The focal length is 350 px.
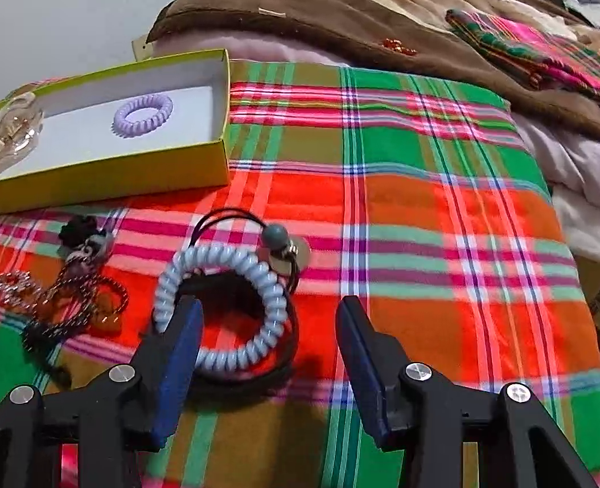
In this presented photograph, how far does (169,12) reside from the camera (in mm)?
433

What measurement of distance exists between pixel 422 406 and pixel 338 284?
0.096 meters

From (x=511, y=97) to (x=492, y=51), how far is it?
0.610ft

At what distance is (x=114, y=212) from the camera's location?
19.1cm

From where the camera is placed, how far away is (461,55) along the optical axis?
432 millimetres

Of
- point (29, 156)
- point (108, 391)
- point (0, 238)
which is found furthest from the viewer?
point (29, 156)

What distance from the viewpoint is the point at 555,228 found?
185 mm

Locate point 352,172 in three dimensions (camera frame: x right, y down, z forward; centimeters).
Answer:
(3.3, -4.4, 21.2)

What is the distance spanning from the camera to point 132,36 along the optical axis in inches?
36.84

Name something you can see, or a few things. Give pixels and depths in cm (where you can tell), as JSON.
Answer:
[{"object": "pale blue coil tie", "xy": [264, 291]}, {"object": "folded plaid cloth", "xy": [549, 57], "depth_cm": 37.4}, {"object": "brown blanket", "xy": [327, 6], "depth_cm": 43.5}]

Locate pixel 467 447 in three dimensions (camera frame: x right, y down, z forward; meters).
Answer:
(0.070, 0.084, 0.115)

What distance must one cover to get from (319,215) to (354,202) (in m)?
0.023

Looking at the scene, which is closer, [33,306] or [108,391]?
[108,391]

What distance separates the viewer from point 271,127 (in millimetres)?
245

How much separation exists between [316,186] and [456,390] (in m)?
0.150

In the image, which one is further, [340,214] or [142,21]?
[142,21]

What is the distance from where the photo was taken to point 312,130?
0.792 ft

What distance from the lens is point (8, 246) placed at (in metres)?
0.173
